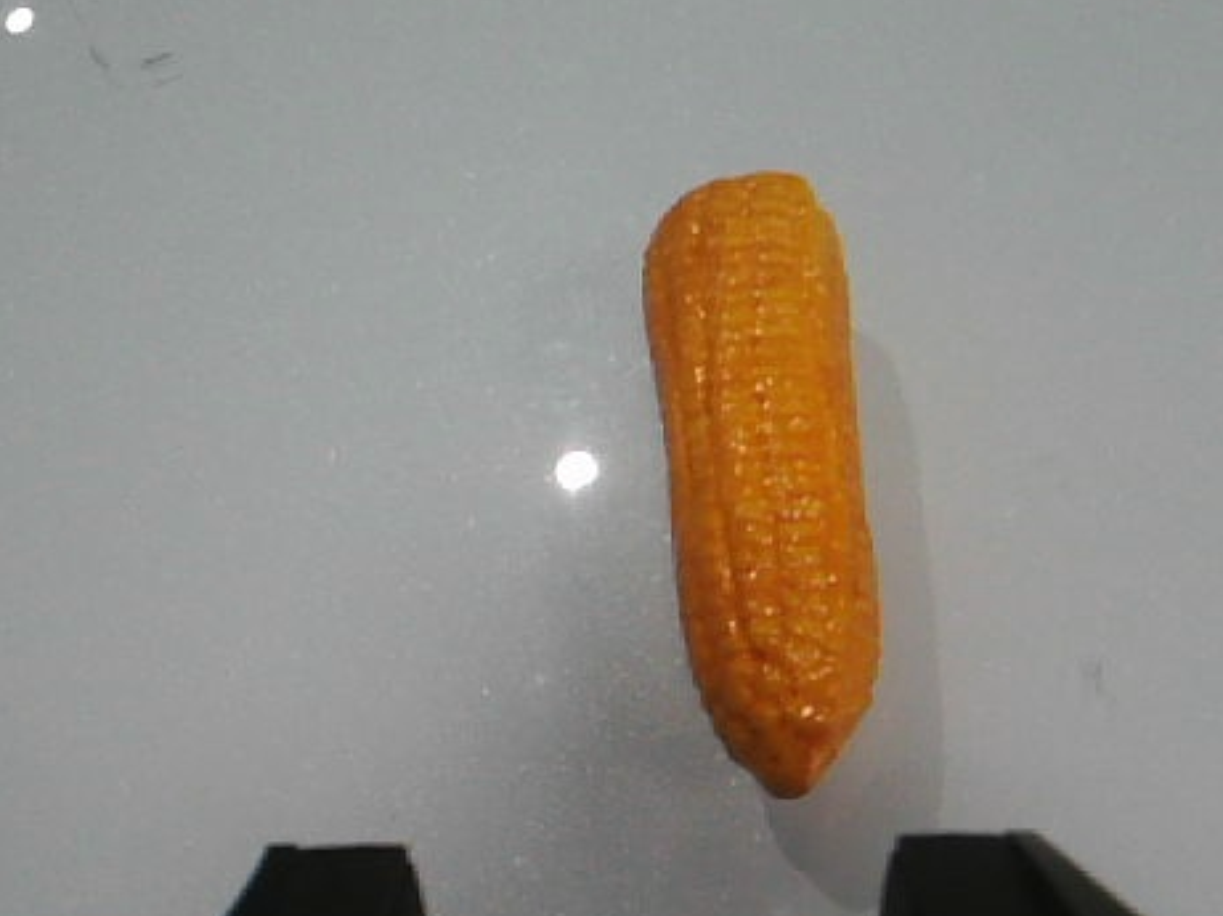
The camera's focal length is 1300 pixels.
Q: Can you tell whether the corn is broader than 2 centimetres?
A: yes
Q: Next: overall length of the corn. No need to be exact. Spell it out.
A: thirteen centimetres
